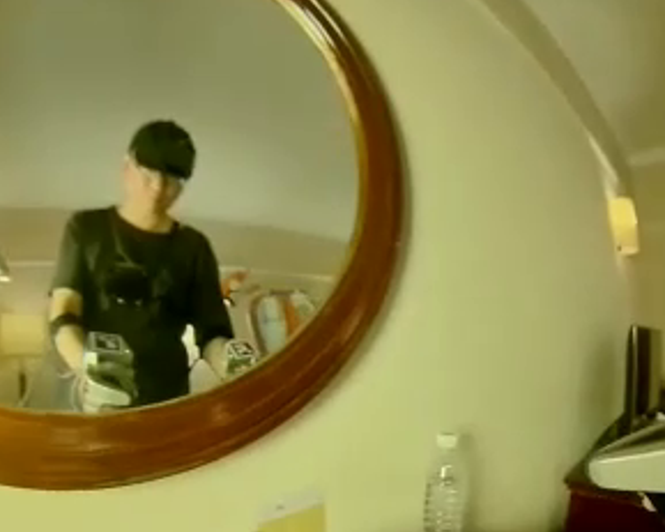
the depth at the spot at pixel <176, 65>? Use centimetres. 38.6cm
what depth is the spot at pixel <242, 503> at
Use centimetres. 31.5cm
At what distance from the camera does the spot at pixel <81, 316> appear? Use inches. 10.5in
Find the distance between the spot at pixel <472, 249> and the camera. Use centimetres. 69.3cm
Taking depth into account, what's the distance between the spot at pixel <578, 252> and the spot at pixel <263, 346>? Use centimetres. 131.4cm
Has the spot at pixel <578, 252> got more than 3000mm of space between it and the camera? No
